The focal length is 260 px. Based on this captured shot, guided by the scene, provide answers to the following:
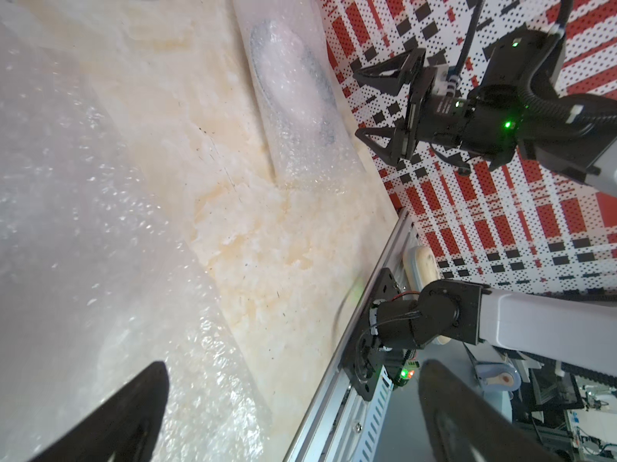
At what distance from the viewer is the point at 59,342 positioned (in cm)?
14.6

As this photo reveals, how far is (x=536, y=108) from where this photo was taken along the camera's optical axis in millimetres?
276

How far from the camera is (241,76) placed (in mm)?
318

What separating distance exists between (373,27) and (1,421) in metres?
0.66

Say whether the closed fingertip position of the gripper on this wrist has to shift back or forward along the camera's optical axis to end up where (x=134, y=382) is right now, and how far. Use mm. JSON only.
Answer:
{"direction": "back", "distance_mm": 18}

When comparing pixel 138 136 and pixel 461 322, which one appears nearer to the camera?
pixel 138 136

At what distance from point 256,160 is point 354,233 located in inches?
8.17

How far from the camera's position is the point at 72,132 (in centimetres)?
17.2

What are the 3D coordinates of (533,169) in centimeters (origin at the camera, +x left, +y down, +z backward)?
(-40.1, -10.4, -49.2)

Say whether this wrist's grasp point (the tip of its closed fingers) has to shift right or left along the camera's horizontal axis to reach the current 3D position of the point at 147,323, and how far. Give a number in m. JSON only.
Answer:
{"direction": "left", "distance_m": 0.111}

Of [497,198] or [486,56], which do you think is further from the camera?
[497,198]

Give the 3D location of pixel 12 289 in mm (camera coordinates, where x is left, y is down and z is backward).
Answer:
(167, 31, -136)

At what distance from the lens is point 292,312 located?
0.30 metres

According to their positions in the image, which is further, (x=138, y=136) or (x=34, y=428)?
(x=138, y=136)

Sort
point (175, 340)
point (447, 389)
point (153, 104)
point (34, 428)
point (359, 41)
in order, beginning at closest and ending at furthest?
point (447, 389)
point (34, 428)
point (175, 340)
point (153, 104)
point (359, 41)

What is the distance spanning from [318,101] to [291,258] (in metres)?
0.26

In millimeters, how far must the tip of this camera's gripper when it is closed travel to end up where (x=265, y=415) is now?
185

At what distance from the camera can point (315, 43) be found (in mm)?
418

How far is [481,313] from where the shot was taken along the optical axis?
0.30 meters

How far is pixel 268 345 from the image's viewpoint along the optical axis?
0.26 meters

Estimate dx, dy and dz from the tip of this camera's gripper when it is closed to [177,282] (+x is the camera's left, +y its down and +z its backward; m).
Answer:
(0.101, -0.010, -0.109)

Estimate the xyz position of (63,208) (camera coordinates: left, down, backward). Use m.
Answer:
(0.161, -0.014, -0.159)

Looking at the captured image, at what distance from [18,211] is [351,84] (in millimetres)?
576

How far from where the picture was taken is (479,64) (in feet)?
1.51

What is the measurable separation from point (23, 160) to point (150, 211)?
3.01 inches

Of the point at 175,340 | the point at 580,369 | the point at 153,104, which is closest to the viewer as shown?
the point at 175,340

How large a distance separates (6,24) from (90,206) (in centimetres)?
12.4
